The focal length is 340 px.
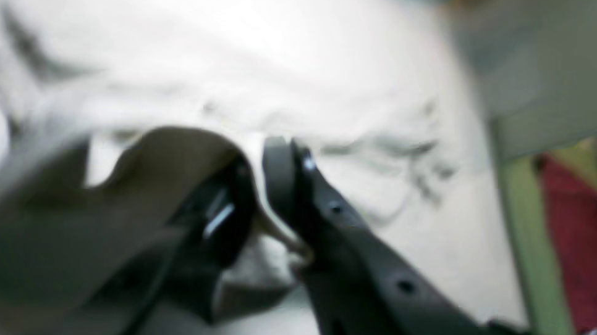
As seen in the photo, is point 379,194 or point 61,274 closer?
point 61,274

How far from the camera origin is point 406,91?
580mm

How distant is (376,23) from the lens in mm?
592

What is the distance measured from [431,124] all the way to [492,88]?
39.1 cm

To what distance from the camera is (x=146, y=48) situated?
1.050 feet

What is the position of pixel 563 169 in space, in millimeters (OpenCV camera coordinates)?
(707, 8, 962)

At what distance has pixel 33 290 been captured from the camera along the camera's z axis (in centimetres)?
20.1

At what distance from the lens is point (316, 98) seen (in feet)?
1.443

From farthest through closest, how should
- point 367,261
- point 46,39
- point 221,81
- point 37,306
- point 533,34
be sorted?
1. point 533,34
2. point 221,81
3. point 46,39
4. point 37,306
5. point 367,261

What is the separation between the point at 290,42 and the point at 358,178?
19.8cm

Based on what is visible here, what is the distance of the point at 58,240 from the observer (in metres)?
0.210

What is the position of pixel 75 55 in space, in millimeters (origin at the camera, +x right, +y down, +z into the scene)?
(-192, -96, 274)

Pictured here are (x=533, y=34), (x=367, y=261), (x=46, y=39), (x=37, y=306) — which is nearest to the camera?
(x=367, y=261)

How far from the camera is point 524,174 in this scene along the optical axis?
81.3cm

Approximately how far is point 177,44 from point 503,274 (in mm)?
654

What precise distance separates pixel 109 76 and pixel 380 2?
0.503 m

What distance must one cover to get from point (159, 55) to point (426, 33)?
22.06 inches

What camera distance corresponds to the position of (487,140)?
0.745m

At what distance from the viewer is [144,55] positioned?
0.317 meters

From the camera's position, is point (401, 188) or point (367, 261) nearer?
point (367, 261)

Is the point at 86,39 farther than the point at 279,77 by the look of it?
No

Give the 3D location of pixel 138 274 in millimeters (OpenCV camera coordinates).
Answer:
(-31, 21, 62)

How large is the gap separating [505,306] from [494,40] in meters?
0.616
